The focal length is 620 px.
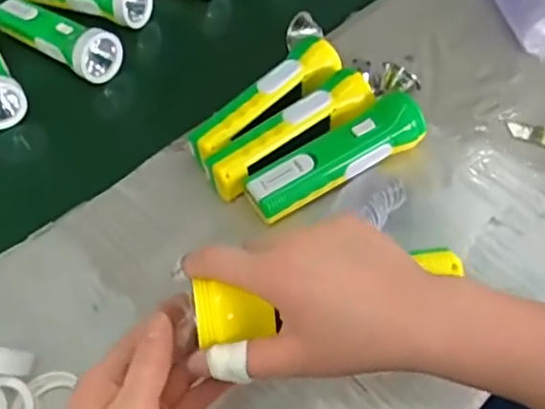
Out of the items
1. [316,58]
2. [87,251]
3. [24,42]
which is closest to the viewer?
[87,251]

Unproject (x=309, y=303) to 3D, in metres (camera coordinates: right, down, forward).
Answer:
(0.020, 0.052, 0.330)

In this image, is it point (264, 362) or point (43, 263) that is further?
point (43, 263)

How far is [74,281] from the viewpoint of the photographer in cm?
49.5

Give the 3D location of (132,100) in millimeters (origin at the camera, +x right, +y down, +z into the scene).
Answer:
(-161, -119, 703)

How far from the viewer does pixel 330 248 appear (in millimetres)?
340

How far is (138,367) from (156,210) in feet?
0.710

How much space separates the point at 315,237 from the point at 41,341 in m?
0.243

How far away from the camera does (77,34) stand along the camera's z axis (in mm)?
644

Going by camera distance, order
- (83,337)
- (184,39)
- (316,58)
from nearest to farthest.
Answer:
(83,337), (316,58), (184,39)

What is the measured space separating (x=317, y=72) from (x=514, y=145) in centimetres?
19.0

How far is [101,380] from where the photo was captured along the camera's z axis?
1.109ft

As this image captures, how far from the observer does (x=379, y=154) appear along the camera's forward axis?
0.530 metres

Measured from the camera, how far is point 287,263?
1.133ft

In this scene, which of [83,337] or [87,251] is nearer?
[83,337]

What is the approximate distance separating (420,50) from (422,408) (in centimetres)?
37.2

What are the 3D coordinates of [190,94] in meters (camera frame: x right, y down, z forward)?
(-0.103, -0.139, 0.774)

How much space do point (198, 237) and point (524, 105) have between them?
33.9 cm

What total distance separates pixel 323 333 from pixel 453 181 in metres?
0.268

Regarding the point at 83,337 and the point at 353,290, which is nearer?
the point at 353,290

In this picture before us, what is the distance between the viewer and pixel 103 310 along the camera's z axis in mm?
480

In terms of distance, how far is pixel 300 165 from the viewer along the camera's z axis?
0.510 meters

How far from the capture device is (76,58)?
24.81 inches
